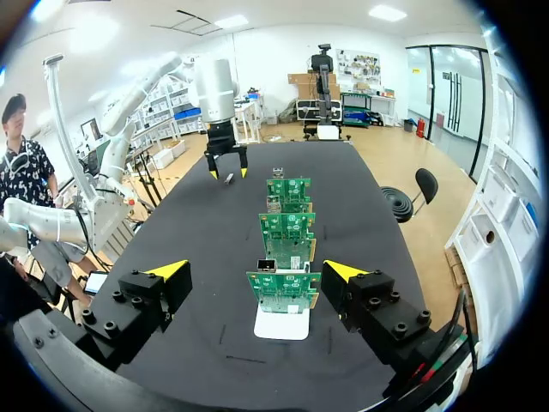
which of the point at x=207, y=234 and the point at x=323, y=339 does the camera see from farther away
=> point at x=207, y=234
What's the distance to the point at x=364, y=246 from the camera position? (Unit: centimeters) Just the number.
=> 31.0
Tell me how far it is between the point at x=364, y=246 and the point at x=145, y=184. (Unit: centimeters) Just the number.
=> 187.2
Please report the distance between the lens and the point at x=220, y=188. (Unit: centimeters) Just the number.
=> 55.0
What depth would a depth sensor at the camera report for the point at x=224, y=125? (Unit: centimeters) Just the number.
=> 45.2
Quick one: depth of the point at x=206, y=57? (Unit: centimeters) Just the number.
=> 34.1
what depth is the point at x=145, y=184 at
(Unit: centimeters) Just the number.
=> 154.5
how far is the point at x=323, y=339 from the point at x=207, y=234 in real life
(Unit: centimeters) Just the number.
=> 32.3
